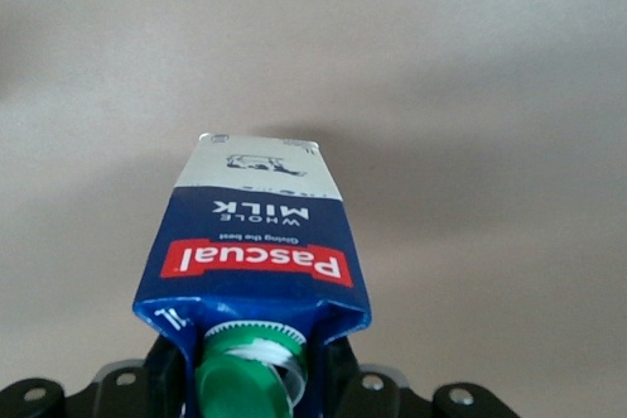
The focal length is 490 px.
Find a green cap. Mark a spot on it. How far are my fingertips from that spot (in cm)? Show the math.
Where the fingertips would meet: pixel (255, 357), depth ≈ 16.4 cm
Green cap: pixel (245, 403), depth ≈ 12.0 cm
Ahead = object depth − fingertip depth = 12.0 − 16.4 = -4.4 cm
Right of the fingertips ≈ 0.0 cm
Down from the fingertips ≈ -0.5 cm
Total distance = √(ahead² + right² + down²) = √((-4.4)² + 0.0² + (-0.5)²) = 4.4 cm
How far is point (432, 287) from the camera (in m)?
0.454
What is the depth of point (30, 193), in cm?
42.9
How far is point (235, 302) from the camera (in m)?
0.128
